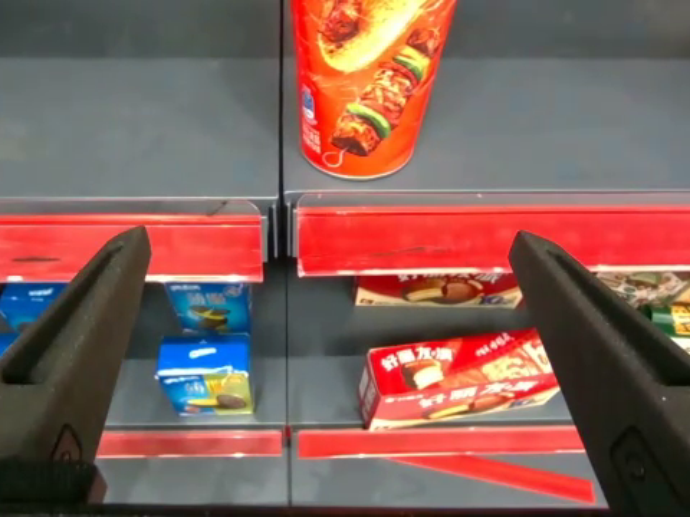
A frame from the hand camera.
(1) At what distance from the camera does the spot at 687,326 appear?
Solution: Approximately 20.0 inches.
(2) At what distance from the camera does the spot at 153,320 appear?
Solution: Approximately 23.7 inches.
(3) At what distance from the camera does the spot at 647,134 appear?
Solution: Approximately 11.7 inches.
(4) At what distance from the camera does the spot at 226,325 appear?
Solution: Approximately 22.3 inches.
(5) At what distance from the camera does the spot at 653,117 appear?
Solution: Approximately 12.1 inches.
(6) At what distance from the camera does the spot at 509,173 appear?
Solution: Approximately 10.6 inches.
